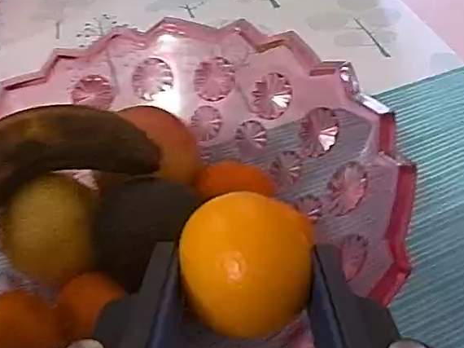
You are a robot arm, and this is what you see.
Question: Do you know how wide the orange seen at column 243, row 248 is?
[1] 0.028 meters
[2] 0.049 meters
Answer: [1]

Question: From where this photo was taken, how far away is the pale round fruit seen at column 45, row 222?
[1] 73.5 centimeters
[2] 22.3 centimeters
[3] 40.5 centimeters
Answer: [2]

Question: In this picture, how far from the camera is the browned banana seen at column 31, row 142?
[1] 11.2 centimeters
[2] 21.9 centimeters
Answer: [2]

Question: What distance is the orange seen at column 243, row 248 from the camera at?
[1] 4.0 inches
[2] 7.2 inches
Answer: [1]

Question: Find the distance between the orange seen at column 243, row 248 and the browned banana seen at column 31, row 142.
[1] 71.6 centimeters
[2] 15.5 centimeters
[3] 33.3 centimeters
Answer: [2]

